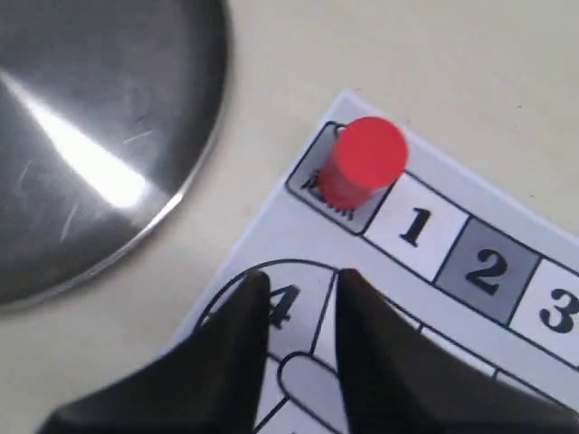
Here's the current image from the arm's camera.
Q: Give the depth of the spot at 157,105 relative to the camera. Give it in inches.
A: Close to 10.0 inches.
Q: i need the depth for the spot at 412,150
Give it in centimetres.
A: 26.5 centimetres, roughly.
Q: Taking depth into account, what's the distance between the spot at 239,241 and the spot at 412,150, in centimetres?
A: Approximately 11.6 centimetres.
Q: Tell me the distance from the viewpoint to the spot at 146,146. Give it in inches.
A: About 9.8 inches.
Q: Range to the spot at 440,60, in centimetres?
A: About 28.0 centimetres from the camera.
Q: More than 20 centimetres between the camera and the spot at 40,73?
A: yep
